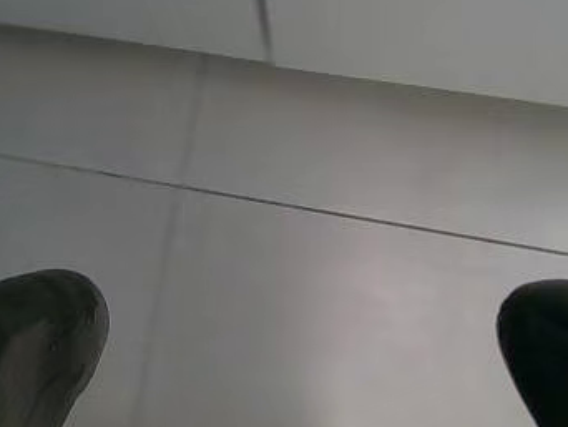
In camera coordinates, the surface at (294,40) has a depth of 52.4 cm.
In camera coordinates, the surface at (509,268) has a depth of 62.9 cm.
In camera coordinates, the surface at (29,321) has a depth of 7.7 cm.
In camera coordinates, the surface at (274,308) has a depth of 63.7 cm.
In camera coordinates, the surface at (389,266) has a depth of 63.7 cm.
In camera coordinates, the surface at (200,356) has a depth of 63.4 cm.
